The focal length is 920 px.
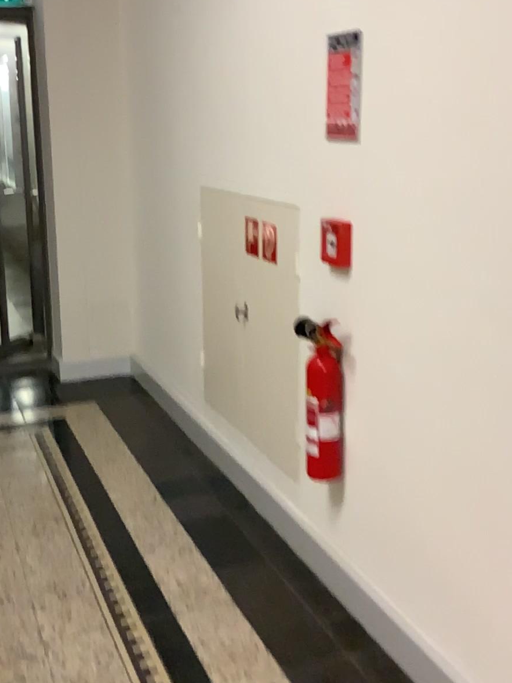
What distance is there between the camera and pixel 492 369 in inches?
84.8

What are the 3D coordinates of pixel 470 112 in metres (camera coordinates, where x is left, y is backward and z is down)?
(-0.49, -2.13, -0.53)

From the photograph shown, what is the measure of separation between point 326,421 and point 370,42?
1128 millimetres

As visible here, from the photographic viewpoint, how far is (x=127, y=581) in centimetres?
315

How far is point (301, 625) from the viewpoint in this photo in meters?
2.91

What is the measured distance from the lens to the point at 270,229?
10.9 ft

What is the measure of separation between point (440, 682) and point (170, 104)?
9.78 feet

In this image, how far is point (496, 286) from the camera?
2.10 m

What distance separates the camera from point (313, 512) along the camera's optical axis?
123 inches

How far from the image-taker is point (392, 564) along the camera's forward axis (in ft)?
8.85

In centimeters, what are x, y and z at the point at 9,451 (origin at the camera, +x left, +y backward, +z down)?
(118, -438, 53)

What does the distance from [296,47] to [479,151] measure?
3.46 ft

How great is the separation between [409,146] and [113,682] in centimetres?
167

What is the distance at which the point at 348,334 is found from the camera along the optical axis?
281 cm

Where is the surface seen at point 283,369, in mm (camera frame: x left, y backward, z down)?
(-97, -3297, 97)

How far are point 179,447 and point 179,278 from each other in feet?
2.71

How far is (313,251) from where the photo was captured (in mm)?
2967
